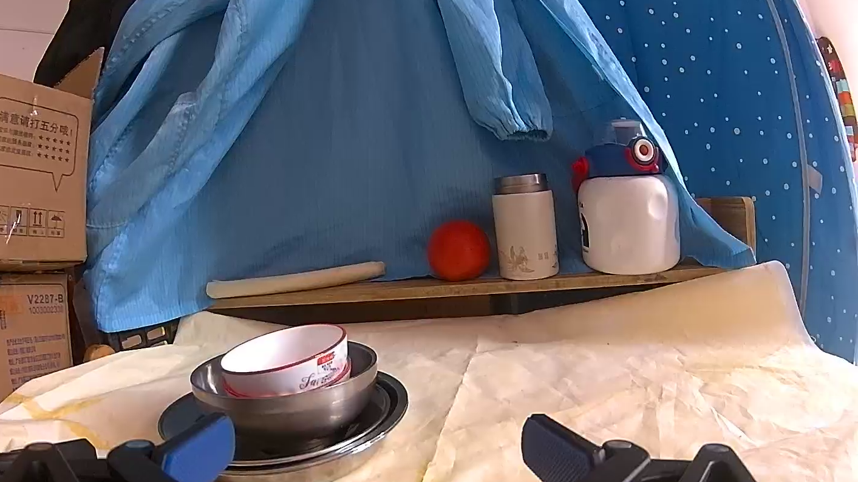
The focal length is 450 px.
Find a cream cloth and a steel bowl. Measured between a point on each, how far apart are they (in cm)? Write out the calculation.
Cream cloth: pixel (680, 368), depth ≈ 31.5 cm
Steel bowl: pixel (319, 411), depth ≈ 25.2 cm
Offset in the image plane ≈ 28.9 cm
Depth offset = 31.5 - 25.2 = 6.3 cm
Straight-line distance = sqrt(offset in the image plane^2 + depth offset^2) = sqrt(28.9^2 + 6.3^2) = 29.6 cm
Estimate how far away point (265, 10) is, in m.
0.40
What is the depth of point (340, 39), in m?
0.53
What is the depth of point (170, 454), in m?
0.09
